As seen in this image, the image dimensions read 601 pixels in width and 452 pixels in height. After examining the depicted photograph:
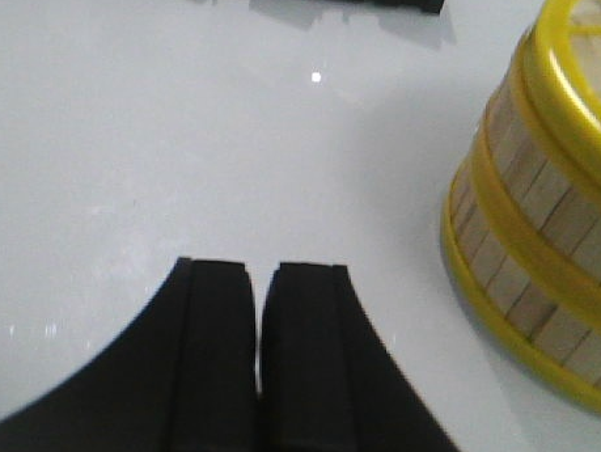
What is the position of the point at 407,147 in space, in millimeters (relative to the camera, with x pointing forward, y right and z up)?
(485, 81, 59)

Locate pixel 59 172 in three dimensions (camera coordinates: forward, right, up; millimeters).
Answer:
(408, -156, 35)

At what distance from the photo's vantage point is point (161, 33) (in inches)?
20.61

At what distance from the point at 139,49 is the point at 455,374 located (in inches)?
13.29

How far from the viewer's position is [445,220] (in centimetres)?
42.9

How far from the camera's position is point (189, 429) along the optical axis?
78mm

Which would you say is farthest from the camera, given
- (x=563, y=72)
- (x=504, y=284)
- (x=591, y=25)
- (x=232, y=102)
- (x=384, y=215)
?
(x=232, y=102)

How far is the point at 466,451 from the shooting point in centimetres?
34.3

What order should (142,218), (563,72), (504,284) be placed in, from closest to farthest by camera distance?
(563,72)
(504,284)
(142,218)

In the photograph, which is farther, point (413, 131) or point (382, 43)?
point (382, 43)

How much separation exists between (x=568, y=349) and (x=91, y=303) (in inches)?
10.03

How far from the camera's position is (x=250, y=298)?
0.350ft

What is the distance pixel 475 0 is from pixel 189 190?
396mm

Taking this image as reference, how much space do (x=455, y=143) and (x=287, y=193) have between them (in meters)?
0.149

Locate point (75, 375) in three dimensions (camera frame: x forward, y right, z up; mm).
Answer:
(81, -28, -18)

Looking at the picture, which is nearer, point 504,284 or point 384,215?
point 504,284

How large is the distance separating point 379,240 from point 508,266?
0.284ft

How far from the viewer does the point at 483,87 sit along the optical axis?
553mm

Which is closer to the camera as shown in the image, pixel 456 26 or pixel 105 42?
pixel 105 42

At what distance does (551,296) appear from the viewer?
0.344 meters

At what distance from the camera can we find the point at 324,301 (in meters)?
0.106

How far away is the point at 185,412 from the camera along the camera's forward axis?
0.263 ft

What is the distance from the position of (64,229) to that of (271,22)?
0.927ft
